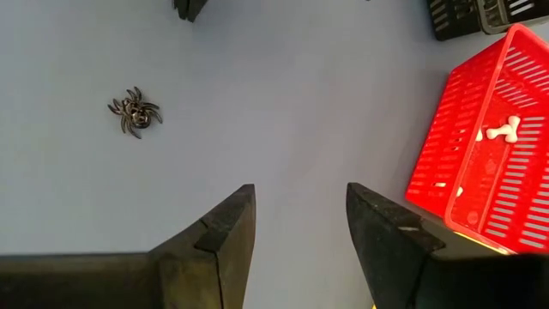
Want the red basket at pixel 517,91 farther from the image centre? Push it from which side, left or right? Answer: Left
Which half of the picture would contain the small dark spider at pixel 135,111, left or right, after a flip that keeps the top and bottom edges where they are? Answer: Right
